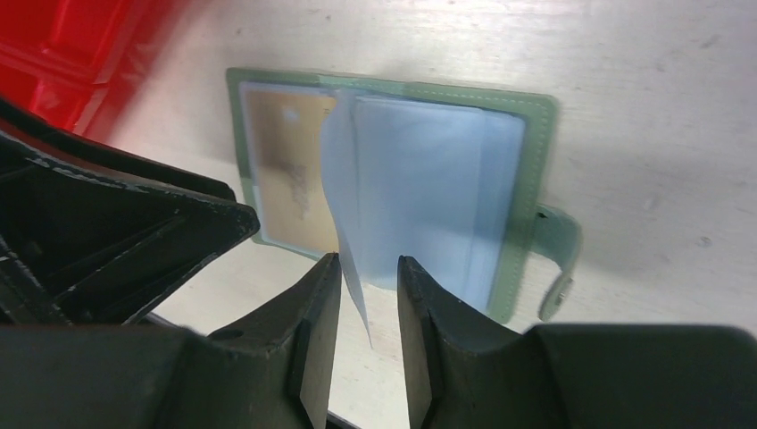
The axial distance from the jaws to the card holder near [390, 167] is 1.8 inches.
